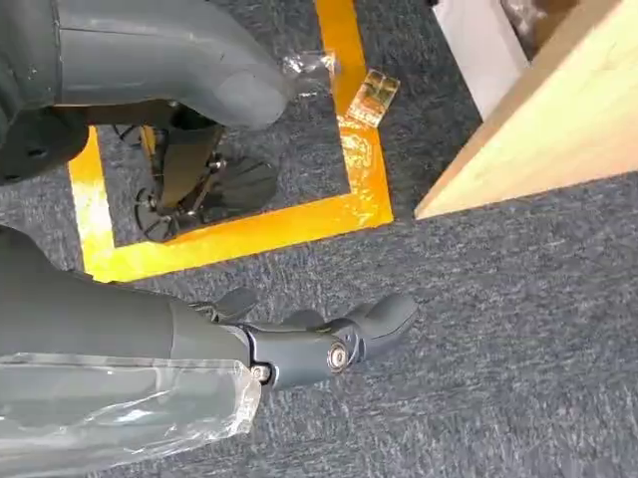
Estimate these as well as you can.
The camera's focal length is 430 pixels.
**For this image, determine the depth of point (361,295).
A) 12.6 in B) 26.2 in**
B

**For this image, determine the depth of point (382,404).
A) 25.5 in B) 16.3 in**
A

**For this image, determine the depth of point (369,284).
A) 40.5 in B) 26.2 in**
B

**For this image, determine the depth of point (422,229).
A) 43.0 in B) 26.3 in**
B

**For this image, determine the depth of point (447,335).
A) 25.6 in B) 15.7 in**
A

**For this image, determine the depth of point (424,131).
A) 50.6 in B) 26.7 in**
B

